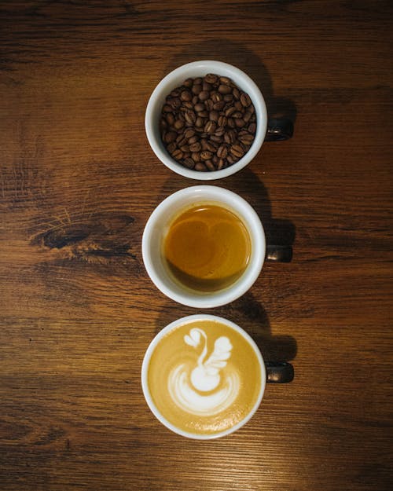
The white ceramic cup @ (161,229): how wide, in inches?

about 3.5 in

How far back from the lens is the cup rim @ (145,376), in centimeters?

about 48.9 cm

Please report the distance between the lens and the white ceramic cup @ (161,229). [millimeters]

about 500 mm

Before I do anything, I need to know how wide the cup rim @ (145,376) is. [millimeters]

about 91 mm

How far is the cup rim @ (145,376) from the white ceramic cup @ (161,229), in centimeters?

about 10.9 cm

